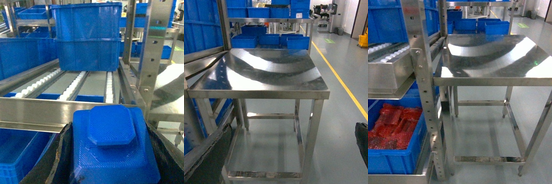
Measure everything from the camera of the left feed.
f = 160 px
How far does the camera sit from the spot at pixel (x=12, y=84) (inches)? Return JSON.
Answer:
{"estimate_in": 23.3}
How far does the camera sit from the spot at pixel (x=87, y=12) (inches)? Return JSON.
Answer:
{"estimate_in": 29.5}
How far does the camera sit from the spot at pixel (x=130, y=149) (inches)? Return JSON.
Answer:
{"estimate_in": 2.8}
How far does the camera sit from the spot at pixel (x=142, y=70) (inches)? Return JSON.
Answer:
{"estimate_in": 18.3}
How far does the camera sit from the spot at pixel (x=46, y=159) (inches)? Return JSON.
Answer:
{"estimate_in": 2.5}
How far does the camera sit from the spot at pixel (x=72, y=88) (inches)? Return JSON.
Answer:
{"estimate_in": 23.3}
